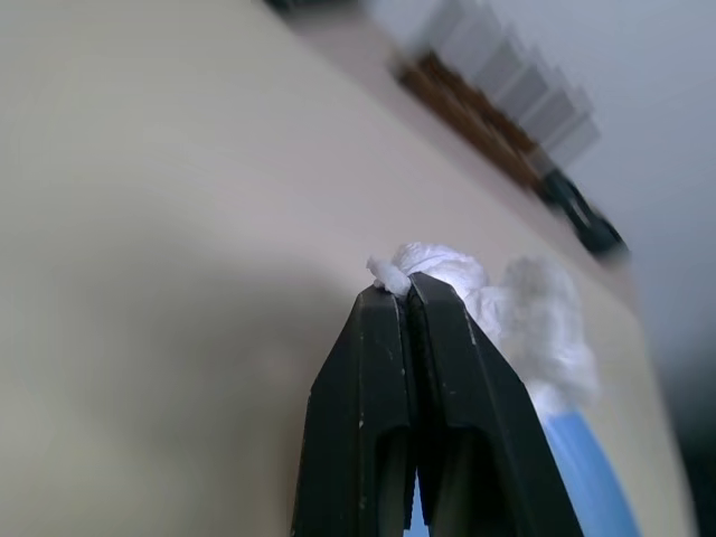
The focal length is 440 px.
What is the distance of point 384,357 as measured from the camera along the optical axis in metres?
0.07

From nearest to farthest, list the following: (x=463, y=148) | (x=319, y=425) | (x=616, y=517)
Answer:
(x=319, y=425)
(x=616, y=517)
(x=463, y=148)

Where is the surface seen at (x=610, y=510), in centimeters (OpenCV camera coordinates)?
(15.5, 14.7, 26.3)

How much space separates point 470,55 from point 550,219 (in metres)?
0.25

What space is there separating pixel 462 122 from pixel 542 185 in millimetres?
148

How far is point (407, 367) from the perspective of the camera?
7.0 centimetres

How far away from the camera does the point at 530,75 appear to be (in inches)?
23.89

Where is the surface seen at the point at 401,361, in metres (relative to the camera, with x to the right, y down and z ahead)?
(0.007, 0.014, 0.066)

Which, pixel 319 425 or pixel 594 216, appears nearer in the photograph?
pixel 319 425

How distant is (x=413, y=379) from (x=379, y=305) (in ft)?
0.05

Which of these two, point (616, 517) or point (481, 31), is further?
point (481, 31)

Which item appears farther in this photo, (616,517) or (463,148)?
(463,148)

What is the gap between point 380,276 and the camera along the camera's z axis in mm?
92

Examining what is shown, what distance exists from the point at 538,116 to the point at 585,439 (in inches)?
19.56

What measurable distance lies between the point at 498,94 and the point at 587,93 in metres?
0.12

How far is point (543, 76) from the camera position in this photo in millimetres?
606

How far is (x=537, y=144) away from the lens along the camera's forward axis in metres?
0.67

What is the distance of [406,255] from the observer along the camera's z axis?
0.373 ft

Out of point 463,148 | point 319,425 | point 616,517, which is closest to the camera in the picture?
point 319,425

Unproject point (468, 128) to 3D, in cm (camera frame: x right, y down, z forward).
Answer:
(14.5, -17.6, 55.3)

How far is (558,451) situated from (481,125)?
1.397 ft

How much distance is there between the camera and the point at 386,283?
89mm

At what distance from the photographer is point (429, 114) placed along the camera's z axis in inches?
21.15
